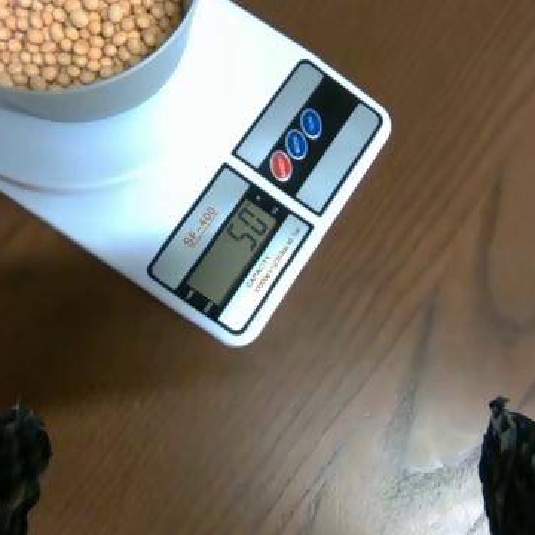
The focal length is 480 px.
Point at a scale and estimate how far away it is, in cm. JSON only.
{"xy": [196, 186], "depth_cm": 23.6}
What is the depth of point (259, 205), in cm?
24.1
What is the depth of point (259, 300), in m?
0.23
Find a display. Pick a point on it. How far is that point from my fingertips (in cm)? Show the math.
Where the fingertips would meet: pixel (264, 439), depth ≈ 9.5 cm
Display: pixel (242, 238), depth ≈ 23.7 cm
Forward = object depth - fingertip depth = 23.7 - 9.5 = 14.2 cm
Right of the fingertips ≈ -1.2 cm
Down from the fingertips ≈ -4.8 cm
Total distance = √(forward² + right² + down²) = √(14.2² + (-1.2)² + (-4.8)²) = 15.0 cm
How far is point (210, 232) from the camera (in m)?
0.23
